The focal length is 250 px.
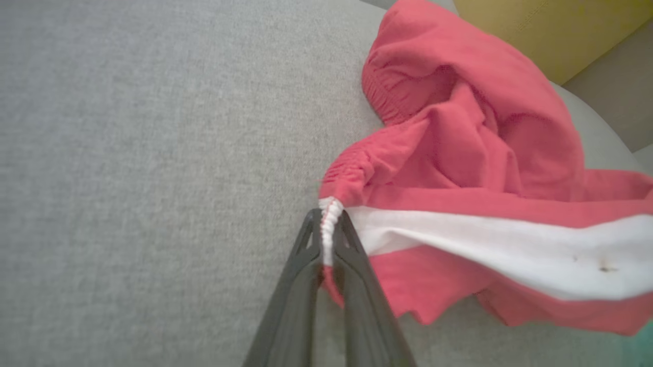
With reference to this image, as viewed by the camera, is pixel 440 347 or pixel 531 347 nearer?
pixel 440 347

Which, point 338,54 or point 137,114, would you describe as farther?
point 338,54

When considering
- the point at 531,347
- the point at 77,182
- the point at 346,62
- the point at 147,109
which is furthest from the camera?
the point at 346,62

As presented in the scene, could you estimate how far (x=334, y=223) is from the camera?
9.0 cm

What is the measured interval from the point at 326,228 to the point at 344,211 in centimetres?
1.1

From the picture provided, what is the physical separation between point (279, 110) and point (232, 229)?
73 mm

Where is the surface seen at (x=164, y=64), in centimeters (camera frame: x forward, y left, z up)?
(13.0, 8.6, 6.9)

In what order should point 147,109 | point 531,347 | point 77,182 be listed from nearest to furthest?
point 77,182, point 147,109, point 531,347

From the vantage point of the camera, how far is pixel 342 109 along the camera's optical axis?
16.1 centimetres

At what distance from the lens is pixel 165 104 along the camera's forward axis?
11.9cm

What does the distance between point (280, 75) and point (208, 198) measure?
0.09 m

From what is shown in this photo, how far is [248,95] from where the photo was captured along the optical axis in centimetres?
13.9

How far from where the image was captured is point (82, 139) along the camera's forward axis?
9.9cm

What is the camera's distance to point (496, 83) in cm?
11.6

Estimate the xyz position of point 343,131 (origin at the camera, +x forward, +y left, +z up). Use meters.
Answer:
(0.152, -0.010, 0.038)

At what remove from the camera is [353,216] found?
3.95 inches

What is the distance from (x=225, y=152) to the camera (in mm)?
119

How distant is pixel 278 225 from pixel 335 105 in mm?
89

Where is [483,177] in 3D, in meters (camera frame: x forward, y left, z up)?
(0.103, -0.066, 0.007)

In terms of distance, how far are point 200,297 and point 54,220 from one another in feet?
0.20

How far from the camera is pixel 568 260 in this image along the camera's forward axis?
0.09 m

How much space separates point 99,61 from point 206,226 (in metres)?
0.10

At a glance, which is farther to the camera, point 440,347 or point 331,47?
point 331,47
